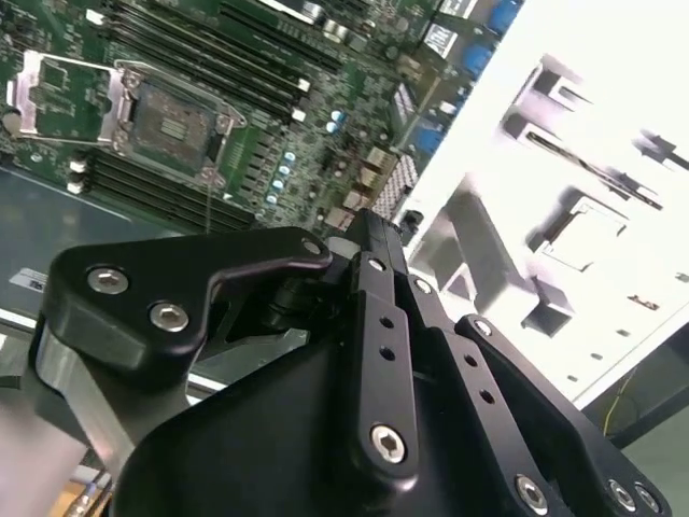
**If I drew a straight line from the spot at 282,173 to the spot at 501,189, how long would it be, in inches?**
Around 7.3 inches.

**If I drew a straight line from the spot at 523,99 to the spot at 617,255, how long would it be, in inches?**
Around 7.4 inches.

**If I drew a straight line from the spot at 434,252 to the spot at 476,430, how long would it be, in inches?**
Around 13.1 inches.

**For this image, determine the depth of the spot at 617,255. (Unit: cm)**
Estimated at 40.1 centimetres.

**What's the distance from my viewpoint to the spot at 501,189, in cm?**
36.4 centimetres, roughly.

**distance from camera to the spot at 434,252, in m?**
0.401 metres or so.

